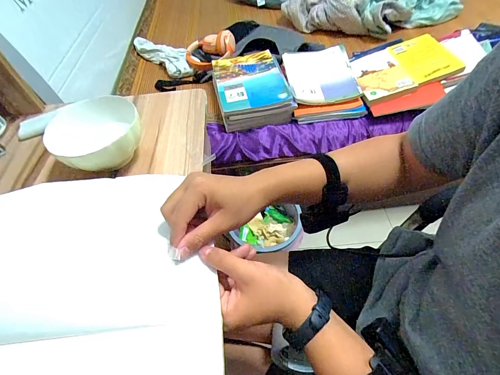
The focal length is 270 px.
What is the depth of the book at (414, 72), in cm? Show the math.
Edges: (363, 98), (463, 61)
Physical size ≈ 34.4 cm
Size in pixels = √((463 − 363)² + (98 − 61)²) = 107 px
Distance from the camera = focal length × physical size ÷ size in pixels = 270 × 34.4 ÷ 107 = 86.8 cm
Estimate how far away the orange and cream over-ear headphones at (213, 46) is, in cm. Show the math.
Edges: (187, 61), (235, 40)
Physical size ≈ 20.2 cm
Size in pixels = √((235 − 187)² + (61 − 40)²) = 52 px
Distance from the camera = focal length × physical size ÷ size in pixels = 270 × 20.2 ÷ 52 = 104.9 cm
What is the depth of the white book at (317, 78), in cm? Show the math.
Edges: (287, 81), (352, 71)
Physical size ≈ 22.9 cm
Size in pixels = √((352 − 287)² + (81 − 71)²) = 66 px
Distance from the camera = focal length × physical size ÷ size in pixels = 270 × 22.9 ÷ 66 = 93.7 cm
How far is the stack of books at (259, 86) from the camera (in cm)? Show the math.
Edges: (217, 98), (288, 84)
Physical size ≈ 24.6 cm
Size in pixels = √((288 − 217)² + (98 − 84)²) = 72 px
Distance from the camera = focal length × physical size ÷ size in pixels = 270 × 24.6 ÷ 72 = 92.2 cm
